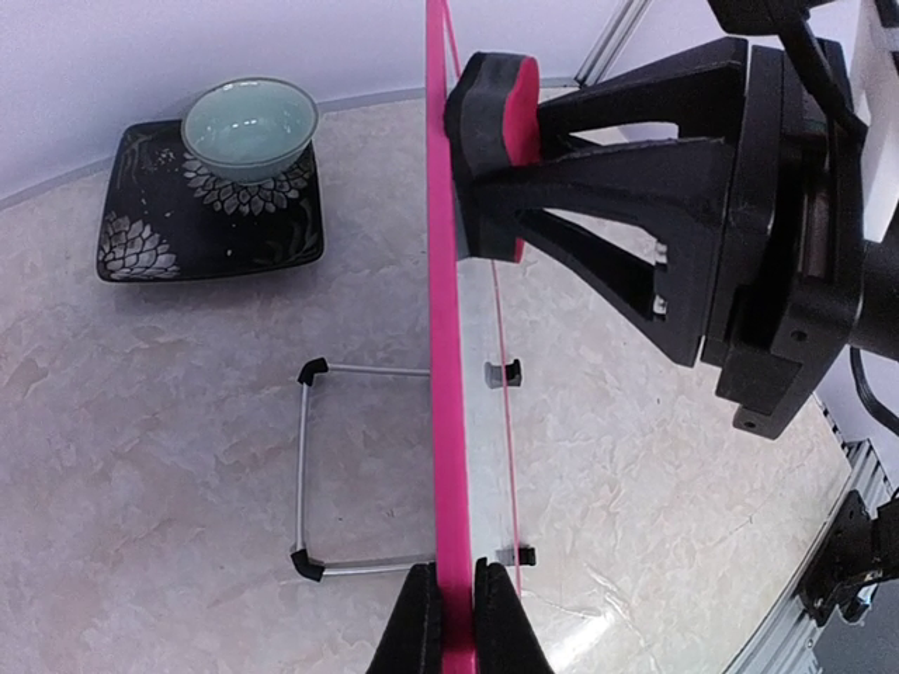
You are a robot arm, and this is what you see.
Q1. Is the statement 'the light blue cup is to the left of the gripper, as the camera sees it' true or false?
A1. true

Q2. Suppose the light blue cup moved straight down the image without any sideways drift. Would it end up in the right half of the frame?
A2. no

